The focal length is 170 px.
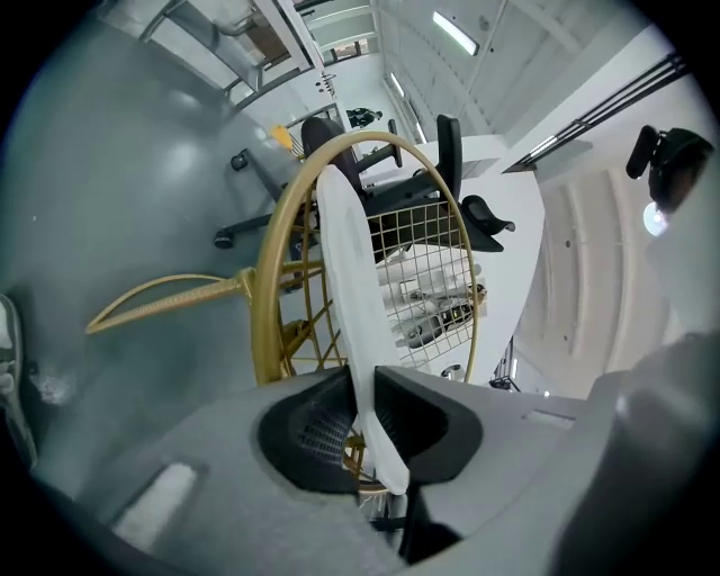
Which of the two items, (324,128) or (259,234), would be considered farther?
(259,234)

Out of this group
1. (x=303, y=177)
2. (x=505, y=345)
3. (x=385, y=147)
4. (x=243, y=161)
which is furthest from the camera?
(x=505, y=345)

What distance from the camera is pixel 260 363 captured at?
2.89 inches

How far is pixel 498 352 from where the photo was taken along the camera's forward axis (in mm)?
2645

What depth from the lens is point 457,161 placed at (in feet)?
0.955

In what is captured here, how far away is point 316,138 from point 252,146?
2.173 ft

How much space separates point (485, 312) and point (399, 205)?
2.961 m

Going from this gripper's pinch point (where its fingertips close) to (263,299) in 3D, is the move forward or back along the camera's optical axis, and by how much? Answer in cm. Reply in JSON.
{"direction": "back", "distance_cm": 4.0}

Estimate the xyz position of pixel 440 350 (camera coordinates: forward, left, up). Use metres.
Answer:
(2.752, -1.376, -1.162)

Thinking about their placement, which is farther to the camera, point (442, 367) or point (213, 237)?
point (442, 367)

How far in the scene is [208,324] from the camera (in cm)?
37.3

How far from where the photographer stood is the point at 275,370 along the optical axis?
83mm

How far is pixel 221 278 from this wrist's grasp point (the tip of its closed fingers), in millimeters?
555

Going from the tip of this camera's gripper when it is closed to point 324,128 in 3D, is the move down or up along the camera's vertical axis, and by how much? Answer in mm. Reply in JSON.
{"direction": "up", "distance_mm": 422}

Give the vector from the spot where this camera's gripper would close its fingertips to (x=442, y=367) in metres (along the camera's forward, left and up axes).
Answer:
(2.715, -1.484, -1.486)

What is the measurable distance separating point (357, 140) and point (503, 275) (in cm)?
323.6

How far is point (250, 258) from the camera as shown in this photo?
572 millimetres

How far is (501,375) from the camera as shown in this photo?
391.2 cm

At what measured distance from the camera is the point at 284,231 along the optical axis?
8.0 cm

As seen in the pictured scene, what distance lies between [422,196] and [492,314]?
3.036 meters

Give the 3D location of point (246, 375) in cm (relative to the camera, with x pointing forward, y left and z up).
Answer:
(44.9, 37.1, -29.1)

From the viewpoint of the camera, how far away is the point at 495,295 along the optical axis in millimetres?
2419

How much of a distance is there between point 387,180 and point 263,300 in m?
2.229

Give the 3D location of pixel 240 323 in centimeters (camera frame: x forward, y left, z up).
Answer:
(48.4, 40.2, -12.7)

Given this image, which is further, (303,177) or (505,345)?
(505,345)

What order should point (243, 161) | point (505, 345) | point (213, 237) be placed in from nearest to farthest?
point (213, 237)
point (243, 161)
point (505, 345)

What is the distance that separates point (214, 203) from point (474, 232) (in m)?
1.016
